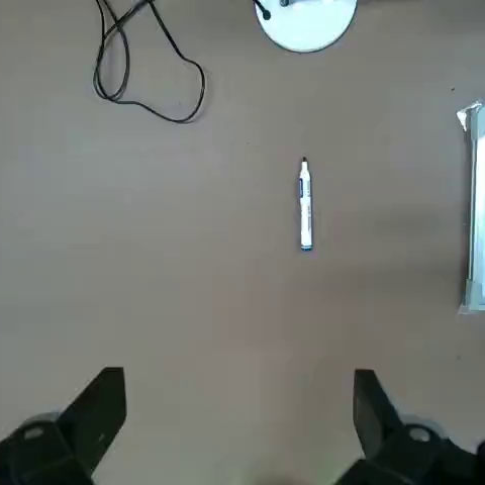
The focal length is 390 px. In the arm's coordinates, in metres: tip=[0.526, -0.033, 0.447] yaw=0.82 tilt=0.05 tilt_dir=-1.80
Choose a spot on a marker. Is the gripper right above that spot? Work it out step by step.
Marker: pixel (304, 174)
Where the gripper would land: (273, 238)
Error right in the image ≈ 0.045 m
Error up in the image ≈ 0.094 m
Image right, in the arm's axes = (cos(yaw), sin(yaw)) = (cos(0.82), sin(0.82)) = (0.682, 0.731)
Image up, in the arm's axes = (-sin(yaw), cos(yaw)) = (-0.731, 0.682)
Move = error right × image right + error up × image up = 0.045 × (0.682, 0.731) + 0.094 × (-0.731, 0.682) = (-0.038, 0.097) m
Target = tip + move = (0.526, -0.033) + (-0.038, 0.097) = (0.488, 0.064) m
Distance to move = √((-0.038)² + 0.097²) = 0.104 m
Lined up (within 0.02 m)? 0.104 ≥ 0.02, so no
